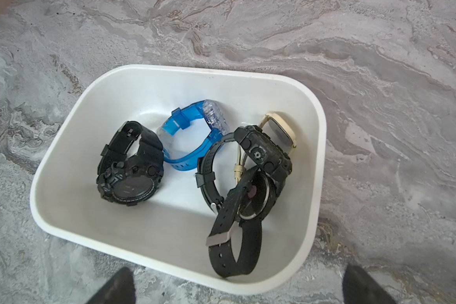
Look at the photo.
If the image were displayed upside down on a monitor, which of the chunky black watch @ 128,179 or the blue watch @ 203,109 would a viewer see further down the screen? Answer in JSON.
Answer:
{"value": "the blue watch"}
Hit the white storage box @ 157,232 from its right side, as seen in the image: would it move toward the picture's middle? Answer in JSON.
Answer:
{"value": "no"}
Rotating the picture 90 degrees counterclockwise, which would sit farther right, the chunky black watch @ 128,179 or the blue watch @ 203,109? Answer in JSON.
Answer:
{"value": "the chunky black watch"}
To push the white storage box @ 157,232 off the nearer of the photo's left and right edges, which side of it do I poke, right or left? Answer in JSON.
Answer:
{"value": "right"}
